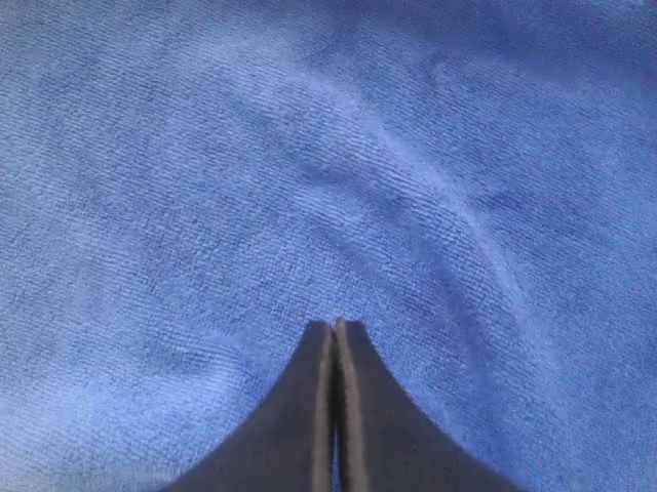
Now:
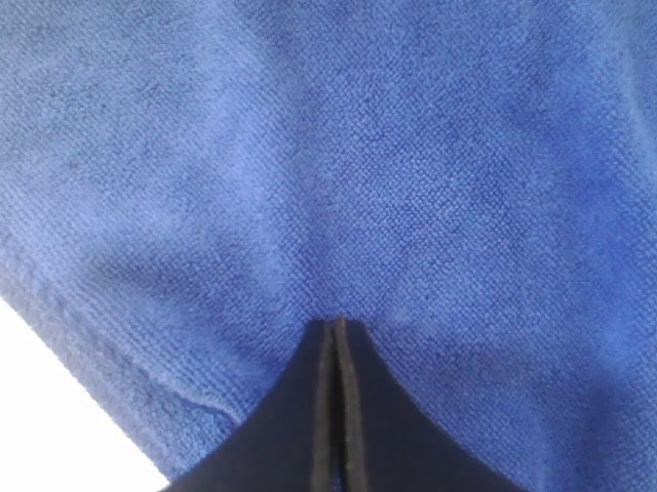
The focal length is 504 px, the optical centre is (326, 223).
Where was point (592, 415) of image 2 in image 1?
out of view
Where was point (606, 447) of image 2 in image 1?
out of view
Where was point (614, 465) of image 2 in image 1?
out of view
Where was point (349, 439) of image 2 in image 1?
on the gripper
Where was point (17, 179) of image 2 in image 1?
out of view
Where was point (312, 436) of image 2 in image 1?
on the gripper
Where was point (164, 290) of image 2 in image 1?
out of view
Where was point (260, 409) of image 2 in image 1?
on the gripper
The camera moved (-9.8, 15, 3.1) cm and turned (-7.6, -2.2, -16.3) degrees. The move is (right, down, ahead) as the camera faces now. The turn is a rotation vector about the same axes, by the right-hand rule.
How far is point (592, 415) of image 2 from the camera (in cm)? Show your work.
Match in image 1: out of view, so can't triangulate
Estimated depth: about 12.2 cm
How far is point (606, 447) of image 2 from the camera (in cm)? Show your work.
Match in image 1: out of view, so can't triangulate
Estimated depth: about 12.0 cm
